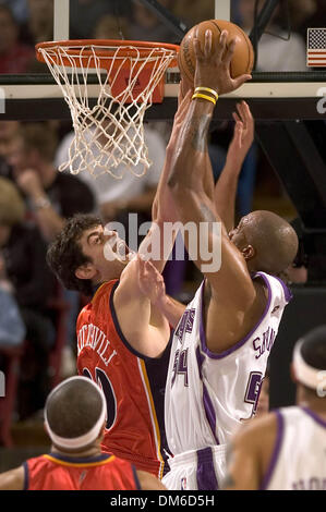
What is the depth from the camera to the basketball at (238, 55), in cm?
967.5
